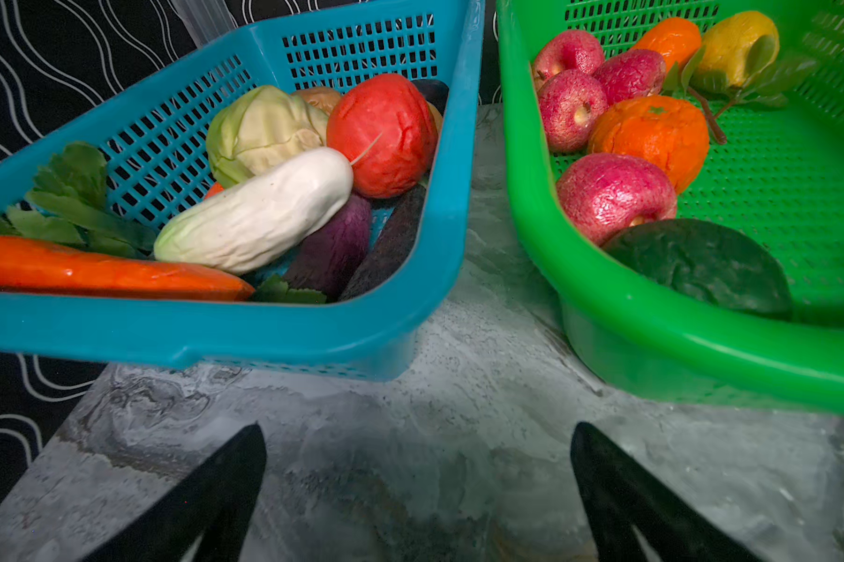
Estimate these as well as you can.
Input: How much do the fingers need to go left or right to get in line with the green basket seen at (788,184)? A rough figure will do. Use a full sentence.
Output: Centering the tool tip on the green basket seen at (788,184) calls for a sideways translation of 25 centimeters right.
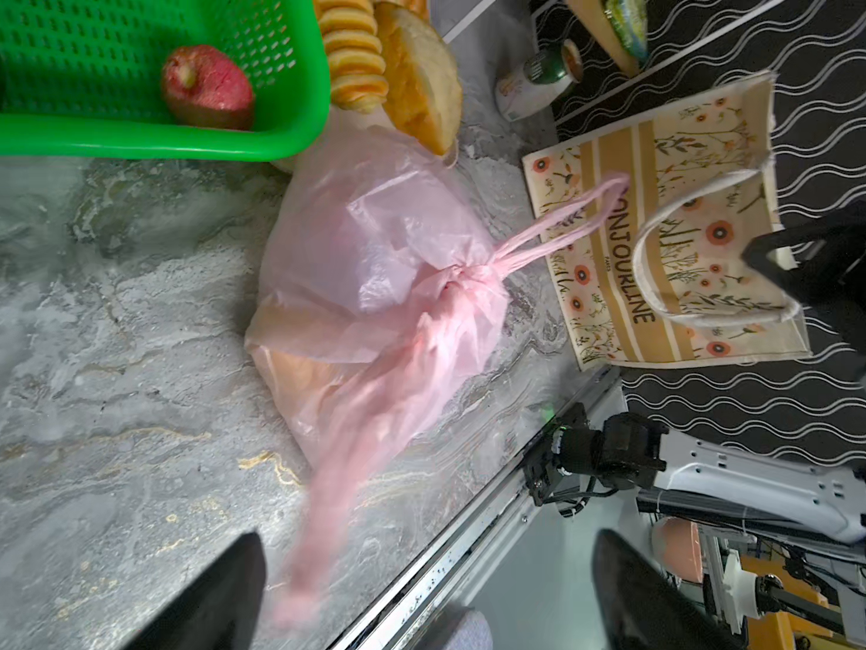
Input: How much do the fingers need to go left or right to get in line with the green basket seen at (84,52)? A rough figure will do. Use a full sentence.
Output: Centering the tool tip on the green basket seen at (84,52) calls for a sideways translation of 22 centimeters left.
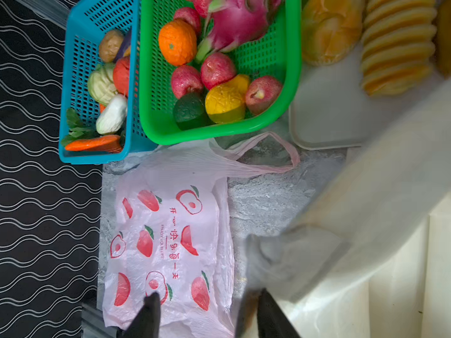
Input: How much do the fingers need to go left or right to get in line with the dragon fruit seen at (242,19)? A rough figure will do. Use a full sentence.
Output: Centering the tool tip on the dragon fruit seen at (242,19) calls for a sideways translation of 5 centimeters right.
